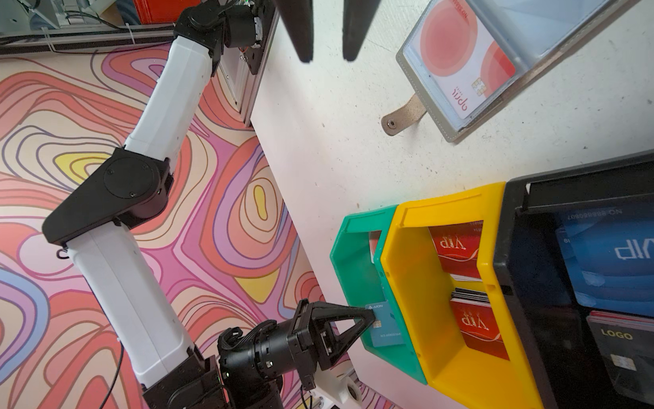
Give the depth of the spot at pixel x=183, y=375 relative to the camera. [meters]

0.312

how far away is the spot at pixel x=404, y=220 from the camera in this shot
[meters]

0.290

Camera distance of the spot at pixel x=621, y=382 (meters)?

0.192

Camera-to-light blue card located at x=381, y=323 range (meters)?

0.359

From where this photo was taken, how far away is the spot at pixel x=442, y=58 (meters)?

0.229

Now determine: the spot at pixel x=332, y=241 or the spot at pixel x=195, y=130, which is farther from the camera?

spot at pixel x=195, y=130

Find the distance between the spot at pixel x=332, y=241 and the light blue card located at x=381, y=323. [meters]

0.217

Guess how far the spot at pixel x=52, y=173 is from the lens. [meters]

0.575

